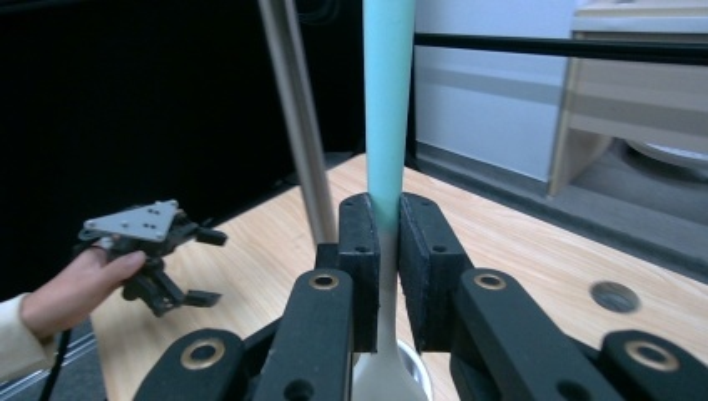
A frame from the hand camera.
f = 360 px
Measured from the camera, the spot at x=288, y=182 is 159 cm away.
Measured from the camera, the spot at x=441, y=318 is 8 cm away.
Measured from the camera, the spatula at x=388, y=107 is 9 cm away.
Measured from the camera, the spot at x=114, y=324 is 50 cm away.
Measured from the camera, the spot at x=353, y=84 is 166 cm away.
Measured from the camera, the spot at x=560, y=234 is 53 cm away.
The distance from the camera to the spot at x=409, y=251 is 9 cm.
